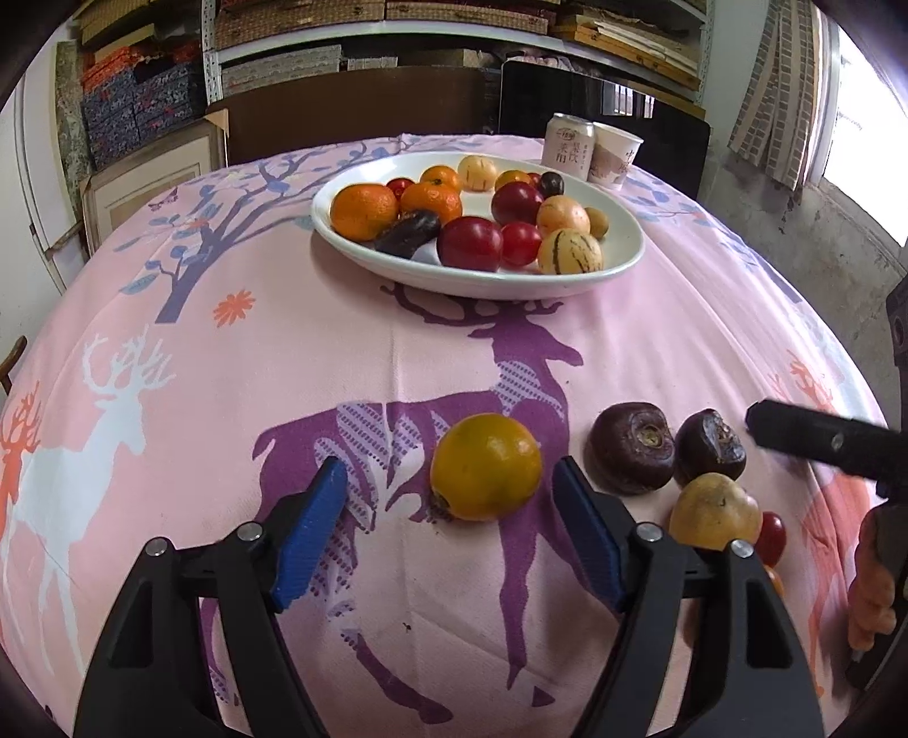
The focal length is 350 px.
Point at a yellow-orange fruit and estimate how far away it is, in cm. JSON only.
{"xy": [485, 466], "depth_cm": 10.3}
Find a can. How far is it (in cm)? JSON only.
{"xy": [567, 145], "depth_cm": 34.6}
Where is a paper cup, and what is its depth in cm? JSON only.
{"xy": [616, 156], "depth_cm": 35.0}
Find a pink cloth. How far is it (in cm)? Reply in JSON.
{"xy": [652, 340], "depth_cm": 19.3}
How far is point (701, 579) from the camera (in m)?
0.054
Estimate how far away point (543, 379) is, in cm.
16.8
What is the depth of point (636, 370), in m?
0.176
